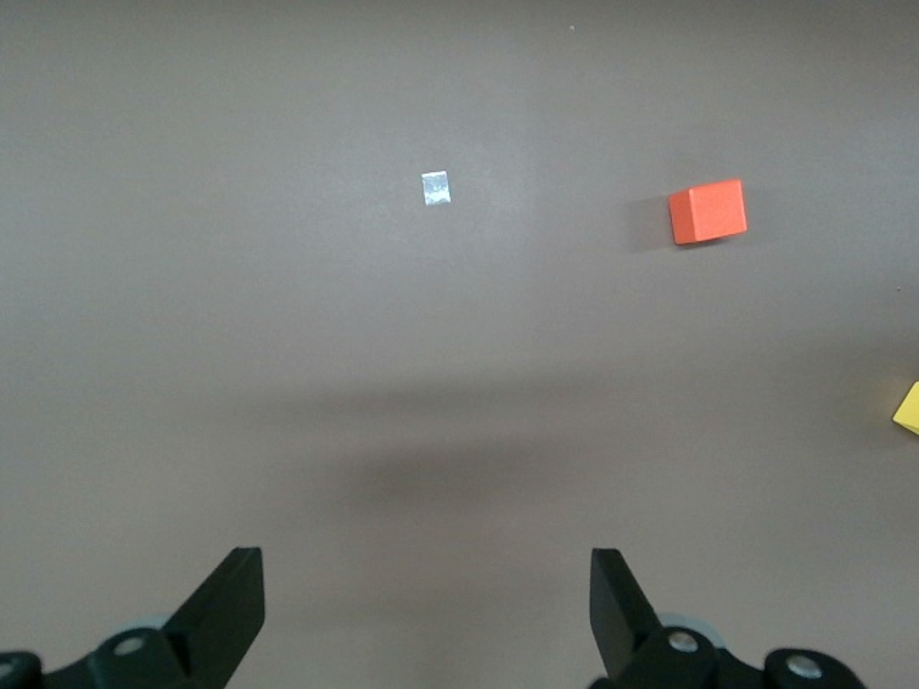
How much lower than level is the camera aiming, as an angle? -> 83°.
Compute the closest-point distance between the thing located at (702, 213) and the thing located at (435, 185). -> 8.4in.
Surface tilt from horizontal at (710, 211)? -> 3°.
